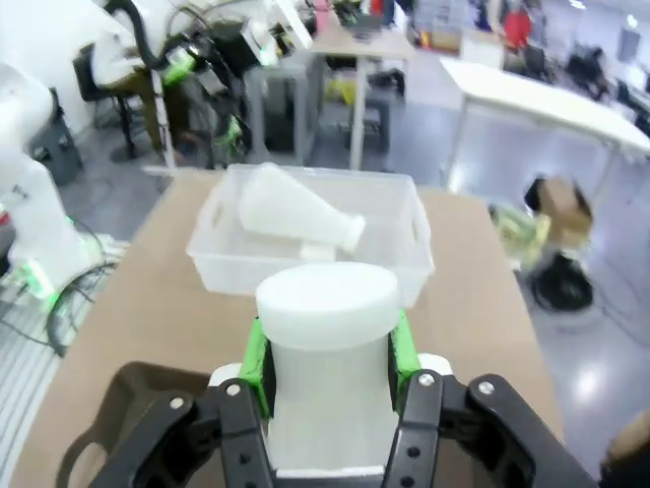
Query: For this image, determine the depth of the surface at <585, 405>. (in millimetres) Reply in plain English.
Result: Looking through the camera, the surface at <585, 405> is about 1118 millimetres away.
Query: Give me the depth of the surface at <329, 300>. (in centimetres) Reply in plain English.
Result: The camera sees the surface at <329, 300> at a depth of 11.9 centimetres.
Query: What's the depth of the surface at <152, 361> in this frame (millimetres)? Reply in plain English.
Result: From where the picture was taken, the surface at <152, 361> is about 376 millimetres away.
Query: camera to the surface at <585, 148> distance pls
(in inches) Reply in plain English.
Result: From the viewpoint of this photo, the surface at <585, 148> is 126.6 inches away.
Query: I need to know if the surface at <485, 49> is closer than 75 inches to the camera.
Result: no
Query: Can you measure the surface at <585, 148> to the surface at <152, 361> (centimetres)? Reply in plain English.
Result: The real-world distance between the surface at <585, 148> and the surface at <152, 361> is approximately 435.9 centimetres.
